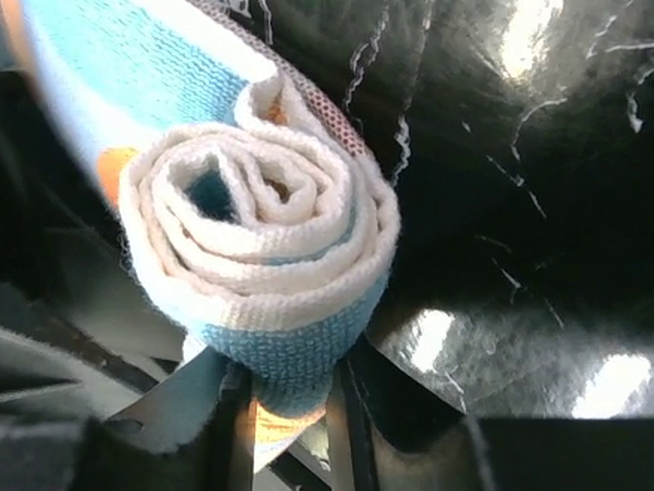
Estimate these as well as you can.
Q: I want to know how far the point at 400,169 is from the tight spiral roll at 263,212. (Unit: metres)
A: 0.034 metres or so.
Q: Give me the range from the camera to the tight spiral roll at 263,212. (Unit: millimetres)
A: 100 millimetres, roughly.
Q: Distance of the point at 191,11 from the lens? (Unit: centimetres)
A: 11.5 centimetres from the camera.
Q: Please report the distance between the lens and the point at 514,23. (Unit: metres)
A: Around 0.089 metres.
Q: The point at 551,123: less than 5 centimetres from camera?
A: No
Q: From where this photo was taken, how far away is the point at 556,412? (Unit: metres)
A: Approximately 0.126 metres.
